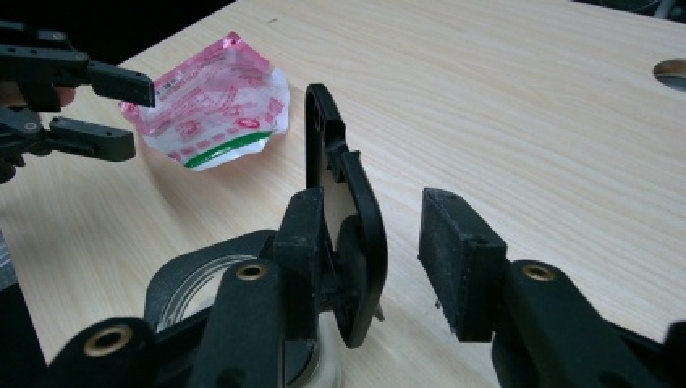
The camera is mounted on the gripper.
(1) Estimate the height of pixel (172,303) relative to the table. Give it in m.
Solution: 0.079
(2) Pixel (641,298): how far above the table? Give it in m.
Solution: 0.000
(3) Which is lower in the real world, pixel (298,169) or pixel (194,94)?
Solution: pixel (298,169)
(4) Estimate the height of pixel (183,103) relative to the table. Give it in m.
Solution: 0.020
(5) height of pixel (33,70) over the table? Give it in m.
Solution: 0.125
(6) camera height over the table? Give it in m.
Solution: 0.225
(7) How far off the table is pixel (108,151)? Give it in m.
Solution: 0.097
